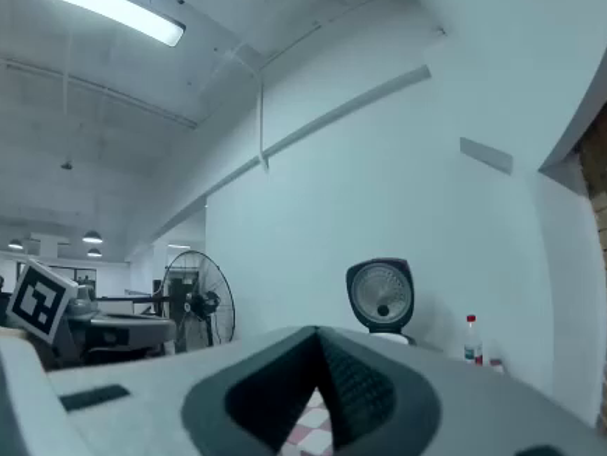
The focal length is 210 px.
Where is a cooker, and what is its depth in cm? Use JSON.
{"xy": [381, 297], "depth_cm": 76.3}
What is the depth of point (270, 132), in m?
1.500
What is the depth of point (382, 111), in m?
1.048
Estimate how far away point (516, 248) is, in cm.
63.6
